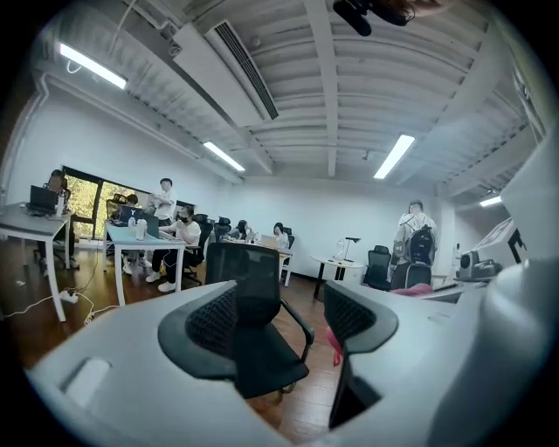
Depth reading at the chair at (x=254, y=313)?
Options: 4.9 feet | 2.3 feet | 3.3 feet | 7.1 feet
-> 2.3 feet
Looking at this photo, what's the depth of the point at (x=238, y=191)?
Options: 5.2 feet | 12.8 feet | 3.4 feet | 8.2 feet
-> 12.8 feet
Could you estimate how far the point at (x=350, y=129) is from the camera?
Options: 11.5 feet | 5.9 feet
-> 5.9 feet
